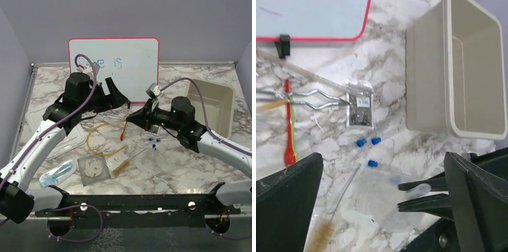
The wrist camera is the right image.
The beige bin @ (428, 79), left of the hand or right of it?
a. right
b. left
a.

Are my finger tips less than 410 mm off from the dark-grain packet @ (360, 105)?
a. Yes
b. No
a.

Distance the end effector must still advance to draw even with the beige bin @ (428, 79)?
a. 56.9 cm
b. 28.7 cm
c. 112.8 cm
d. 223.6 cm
b.

